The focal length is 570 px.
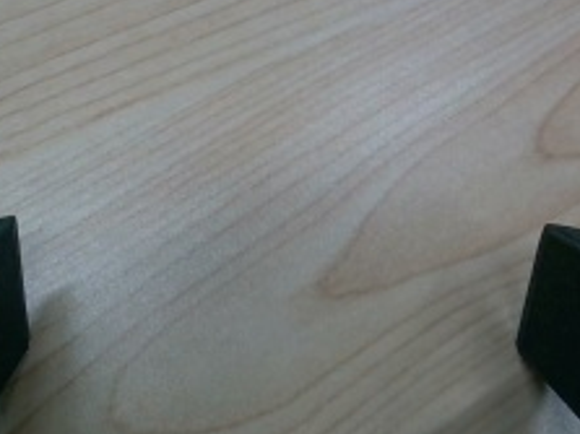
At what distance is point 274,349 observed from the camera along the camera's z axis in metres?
0.10

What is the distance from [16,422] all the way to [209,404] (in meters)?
0.03

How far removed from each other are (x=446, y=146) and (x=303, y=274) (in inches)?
1.69

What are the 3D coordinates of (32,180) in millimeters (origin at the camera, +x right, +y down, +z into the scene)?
(-52, -7, 109)

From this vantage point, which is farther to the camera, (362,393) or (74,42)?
(74,42)

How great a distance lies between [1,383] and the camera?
7.7cm

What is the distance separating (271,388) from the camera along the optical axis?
96mm

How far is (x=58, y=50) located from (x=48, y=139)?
2.4cm

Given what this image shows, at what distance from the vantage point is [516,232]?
11.6 cm

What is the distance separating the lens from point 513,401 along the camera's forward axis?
3.96 inches

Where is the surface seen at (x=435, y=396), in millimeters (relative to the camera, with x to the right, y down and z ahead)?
(24, 31, 99)

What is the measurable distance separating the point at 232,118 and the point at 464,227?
52 millimetres

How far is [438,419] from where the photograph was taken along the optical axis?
0.10m

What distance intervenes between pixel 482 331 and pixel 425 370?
0.01 m

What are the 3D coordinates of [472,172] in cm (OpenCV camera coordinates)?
(3.7, -0.9, 12.1)

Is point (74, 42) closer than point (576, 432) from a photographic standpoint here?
No

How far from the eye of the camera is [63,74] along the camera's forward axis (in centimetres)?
12.2

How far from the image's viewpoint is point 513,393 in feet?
0.33

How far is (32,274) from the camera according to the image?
0.329 ft

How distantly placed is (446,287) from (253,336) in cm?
3.7
